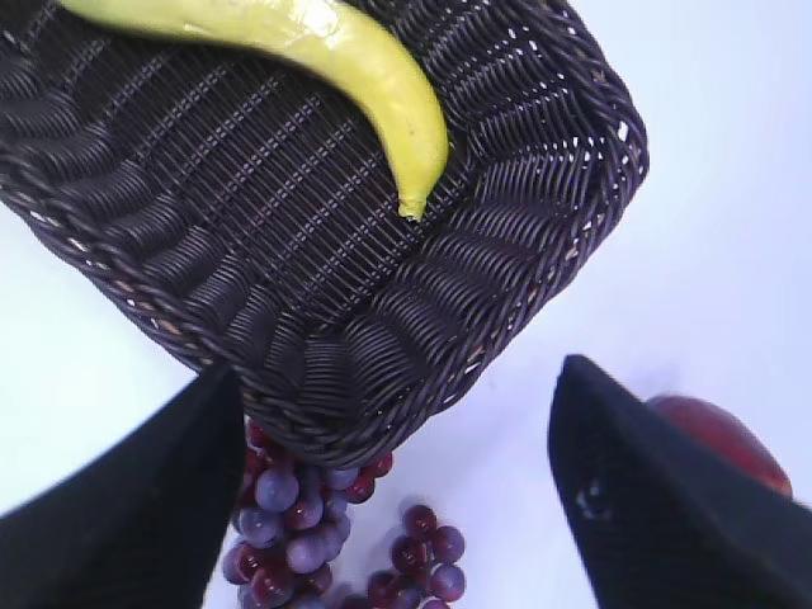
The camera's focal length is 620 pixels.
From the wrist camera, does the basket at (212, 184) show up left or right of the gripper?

Left.

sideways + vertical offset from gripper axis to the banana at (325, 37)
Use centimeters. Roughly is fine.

Left: 3 cm / up: 6 cm.

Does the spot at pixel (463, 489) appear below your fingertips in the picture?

Yes.

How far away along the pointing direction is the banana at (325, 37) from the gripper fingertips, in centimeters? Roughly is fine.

20 cm.

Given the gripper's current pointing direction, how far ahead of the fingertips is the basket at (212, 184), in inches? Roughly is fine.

8 in.

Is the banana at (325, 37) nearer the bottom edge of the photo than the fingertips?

No.

